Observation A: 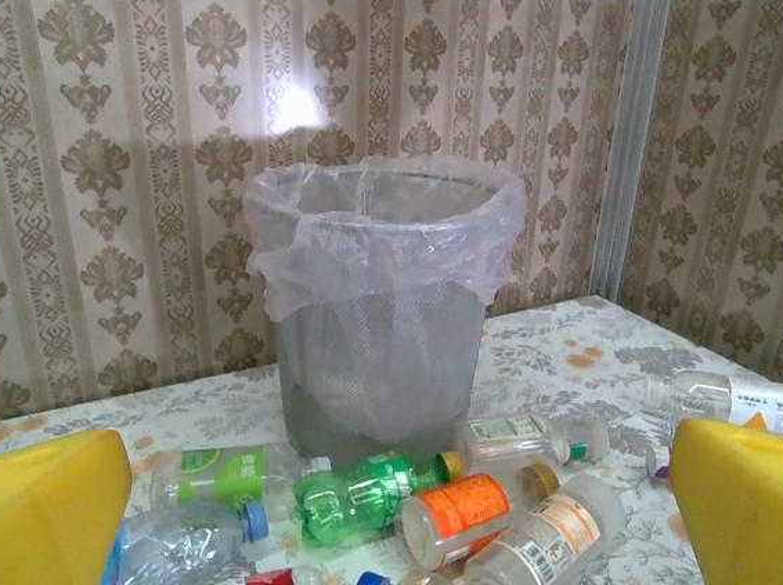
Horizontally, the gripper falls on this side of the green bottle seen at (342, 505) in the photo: right
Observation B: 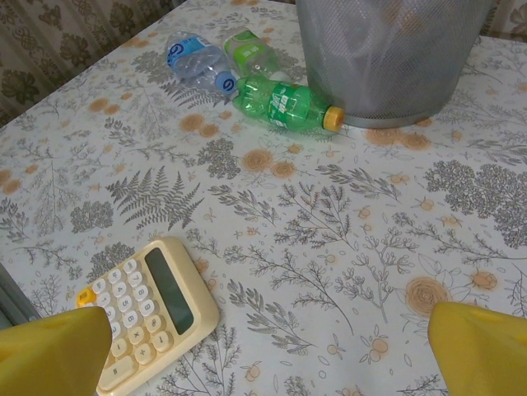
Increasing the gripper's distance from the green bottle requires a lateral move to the left.
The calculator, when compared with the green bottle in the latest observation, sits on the left.
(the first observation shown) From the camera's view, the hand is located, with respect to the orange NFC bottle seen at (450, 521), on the left.
